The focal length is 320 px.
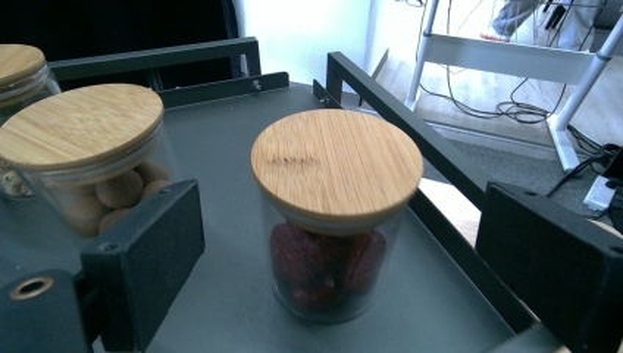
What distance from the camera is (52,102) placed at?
0.139m

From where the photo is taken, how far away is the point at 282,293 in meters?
0.144

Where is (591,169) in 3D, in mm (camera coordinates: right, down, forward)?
(1207, -30, 1368)

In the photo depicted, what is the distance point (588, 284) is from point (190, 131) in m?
0.254

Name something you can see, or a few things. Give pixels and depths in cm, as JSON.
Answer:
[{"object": "red-filled jar", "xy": [334, 169], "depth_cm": 10.8}]

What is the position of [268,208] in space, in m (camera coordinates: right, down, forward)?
(-0.015, 0.011, 0.110)

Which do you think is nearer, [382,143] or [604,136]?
[382,143]

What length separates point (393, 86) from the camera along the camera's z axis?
78.07 inches

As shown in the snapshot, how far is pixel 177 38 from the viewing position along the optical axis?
4.468 feet

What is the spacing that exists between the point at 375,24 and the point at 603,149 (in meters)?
1.195

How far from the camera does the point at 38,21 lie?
40.10 inches

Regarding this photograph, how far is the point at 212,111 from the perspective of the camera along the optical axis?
11.08 inches

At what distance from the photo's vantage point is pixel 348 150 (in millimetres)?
116

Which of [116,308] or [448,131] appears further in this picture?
[448,131]

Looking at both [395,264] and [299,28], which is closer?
[395,264]

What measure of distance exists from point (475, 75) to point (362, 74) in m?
2.155

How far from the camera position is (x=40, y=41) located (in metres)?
1.035

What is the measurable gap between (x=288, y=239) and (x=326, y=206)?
25 mm
